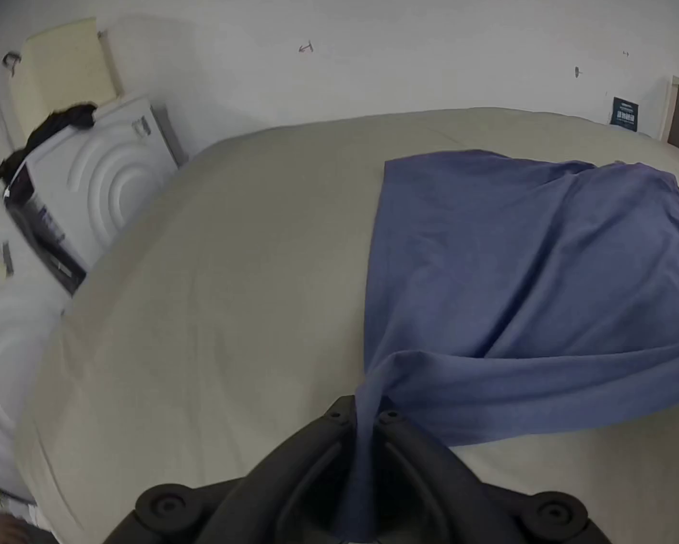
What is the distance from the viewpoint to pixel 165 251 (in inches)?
15.72

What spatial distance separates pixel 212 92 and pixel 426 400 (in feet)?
3.809

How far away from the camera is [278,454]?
67mm

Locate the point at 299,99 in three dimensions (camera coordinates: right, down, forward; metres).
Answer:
(-0.155, -0.611, 0.845)

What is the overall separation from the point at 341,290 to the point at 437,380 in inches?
5.77

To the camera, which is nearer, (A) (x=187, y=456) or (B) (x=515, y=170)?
(A) (x=187, y=456)

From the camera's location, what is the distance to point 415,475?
0.058 metres

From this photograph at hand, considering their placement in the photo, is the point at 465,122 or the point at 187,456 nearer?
the point at 187,456

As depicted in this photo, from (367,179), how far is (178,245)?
32.3cm

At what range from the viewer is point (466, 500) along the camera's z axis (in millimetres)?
44

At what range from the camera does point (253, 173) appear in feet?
1.787

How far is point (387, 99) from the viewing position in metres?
0.811

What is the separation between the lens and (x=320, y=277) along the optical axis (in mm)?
276

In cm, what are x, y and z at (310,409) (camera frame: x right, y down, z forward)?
(-2.3, 10.0, 18.2)

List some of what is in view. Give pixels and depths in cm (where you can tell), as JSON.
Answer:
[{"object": "shirt", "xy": [529, 264]}, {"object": "white cabinet", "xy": [105, 181]}, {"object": "bed", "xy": [228, 264], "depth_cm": 32.7}]

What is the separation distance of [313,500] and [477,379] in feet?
0.337

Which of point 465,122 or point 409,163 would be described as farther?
point 465,122

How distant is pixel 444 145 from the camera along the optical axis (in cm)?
46.8
